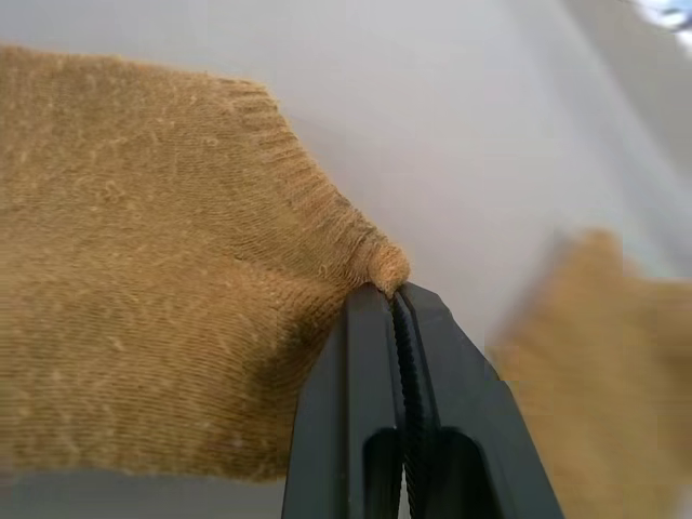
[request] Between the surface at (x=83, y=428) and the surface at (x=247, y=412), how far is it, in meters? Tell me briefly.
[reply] I get 0.026 m.
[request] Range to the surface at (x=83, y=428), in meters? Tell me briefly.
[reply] Depth: 0.064 m.
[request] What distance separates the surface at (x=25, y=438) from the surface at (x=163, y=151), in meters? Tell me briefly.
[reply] Somewhere around 0.062 m.
